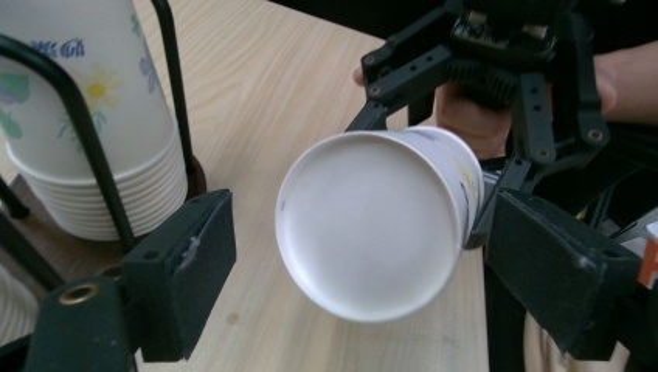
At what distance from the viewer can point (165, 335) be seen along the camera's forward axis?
0.215 feet

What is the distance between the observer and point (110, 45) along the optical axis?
0.401ft

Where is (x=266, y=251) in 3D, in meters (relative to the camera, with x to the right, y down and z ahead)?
(-0.041, 0.042, 0.216)

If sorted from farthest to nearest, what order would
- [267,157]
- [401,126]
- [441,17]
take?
[401,126], [267,157], [441,17]

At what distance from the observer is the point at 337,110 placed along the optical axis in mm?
328

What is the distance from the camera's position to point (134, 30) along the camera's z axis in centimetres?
13.2

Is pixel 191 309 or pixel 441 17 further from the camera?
pixel 441 17

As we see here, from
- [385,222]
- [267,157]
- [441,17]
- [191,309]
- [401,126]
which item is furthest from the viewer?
[401,126]

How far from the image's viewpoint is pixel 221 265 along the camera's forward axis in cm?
8.5

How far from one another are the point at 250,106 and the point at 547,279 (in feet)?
0.91

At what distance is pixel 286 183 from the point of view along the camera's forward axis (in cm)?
10.2

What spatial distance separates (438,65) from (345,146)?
105 millimetres

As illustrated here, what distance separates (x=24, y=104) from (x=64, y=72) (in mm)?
32

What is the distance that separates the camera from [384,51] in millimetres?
185

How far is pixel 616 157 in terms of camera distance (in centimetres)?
34.2

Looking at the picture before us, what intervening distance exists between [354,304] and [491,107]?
143 mm

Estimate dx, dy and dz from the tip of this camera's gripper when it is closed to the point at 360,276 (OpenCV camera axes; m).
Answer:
(-0.001, 0.018, -0.017)

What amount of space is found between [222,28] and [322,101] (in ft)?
0.51

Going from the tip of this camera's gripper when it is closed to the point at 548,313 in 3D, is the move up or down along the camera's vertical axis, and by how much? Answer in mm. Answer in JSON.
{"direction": "down", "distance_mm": 19}

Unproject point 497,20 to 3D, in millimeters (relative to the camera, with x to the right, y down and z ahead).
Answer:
(84, -83, 168)

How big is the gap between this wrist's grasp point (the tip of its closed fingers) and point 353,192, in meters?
0.02

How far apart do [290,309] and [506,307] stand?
0.21 meters

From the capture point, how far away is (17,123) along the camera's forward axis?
0.13 meters

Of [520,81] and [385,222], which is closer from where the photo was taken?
[385,222]

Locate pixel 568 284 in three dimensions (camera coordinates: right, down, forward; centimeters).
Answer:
(4.5, 1.9, 6.3)

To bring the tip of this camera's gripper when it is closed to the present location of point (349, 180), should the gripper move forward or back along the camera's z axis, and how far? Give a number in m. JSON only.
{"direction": "back", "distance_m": 0.018}
